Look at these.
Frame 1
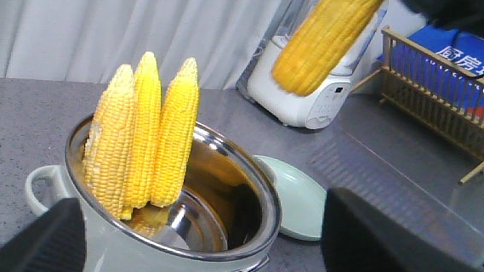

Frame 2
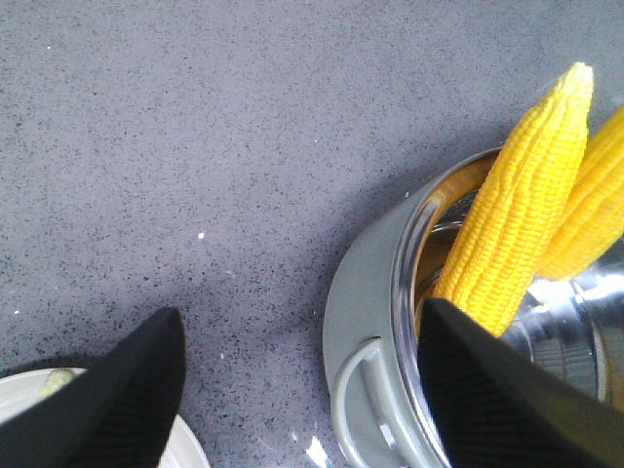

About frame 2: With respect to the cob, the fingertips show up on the left side of the frame.
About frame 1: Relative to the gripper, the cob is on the right.
